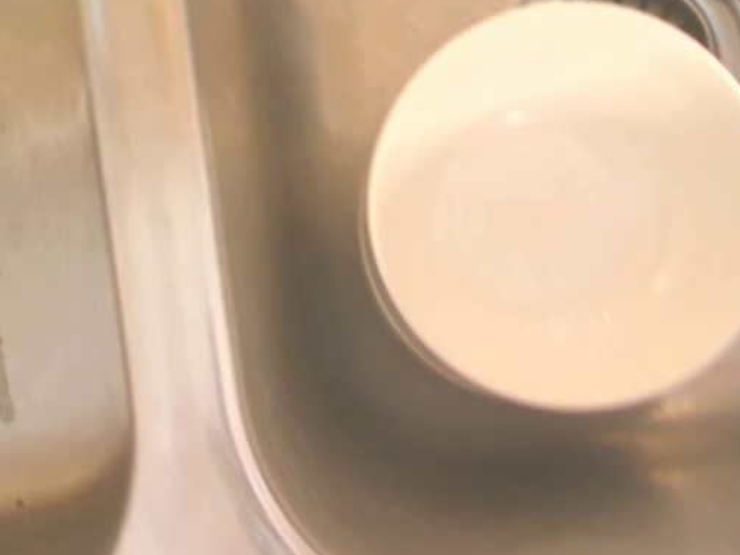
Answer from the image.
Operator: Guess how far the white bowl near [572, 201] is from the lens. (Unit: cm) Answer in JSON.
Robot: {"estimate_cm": 32.9}
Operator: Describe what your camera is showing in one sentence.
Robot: A round, pale dish sits in one basin of a metal double sink, with the divider and part of the other basin on the left.
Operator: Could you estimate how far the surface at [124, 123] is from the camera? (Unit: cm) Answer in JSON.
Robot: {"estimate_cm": 23.1}
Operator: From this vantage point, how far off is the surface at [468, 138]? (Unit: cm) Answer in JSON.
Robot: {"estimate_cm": 32.5}
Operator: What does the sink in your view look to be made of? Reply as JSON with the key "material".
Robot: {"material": "stainless steel"}
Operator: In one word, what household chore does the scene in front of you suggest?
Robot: Dishwashing
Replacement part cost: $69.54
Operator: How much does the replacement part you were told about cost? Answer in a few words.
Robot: It costs $69.54.
